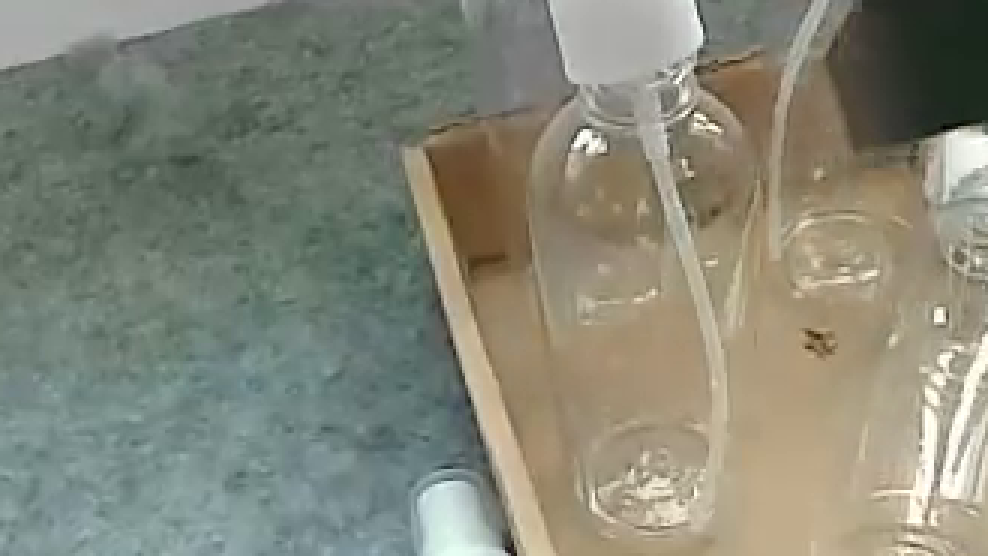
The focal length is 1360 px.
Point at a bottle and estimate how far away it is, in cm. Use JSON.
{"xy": [641, 187], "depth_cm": 22.4}
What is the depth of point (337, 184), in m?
0.375
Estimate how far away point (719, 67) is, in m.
0.325
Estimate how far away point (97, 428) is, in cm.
32.5
